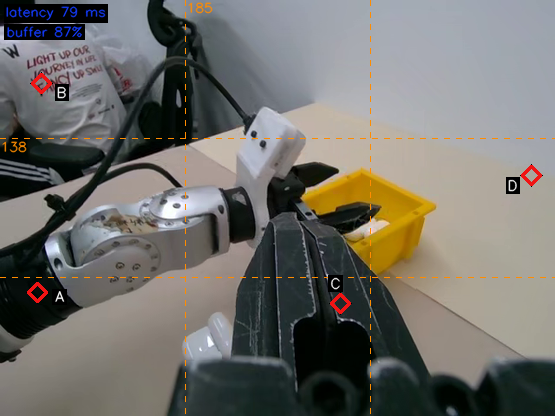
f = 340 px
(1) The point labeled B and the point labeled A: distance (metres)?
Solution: ~0.993 metres
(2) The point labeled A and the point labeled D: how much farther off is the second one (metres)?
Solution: Around 0.348 metres deeper.
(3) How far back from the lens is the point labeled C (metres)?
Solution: Close to 0.062 metres.
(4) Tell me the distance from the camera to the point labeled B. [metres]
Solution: The point labeled B sits about 0.979 metres away.
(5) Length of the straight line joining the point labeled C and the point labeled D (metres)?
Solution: That's roughly 0.670 metres.
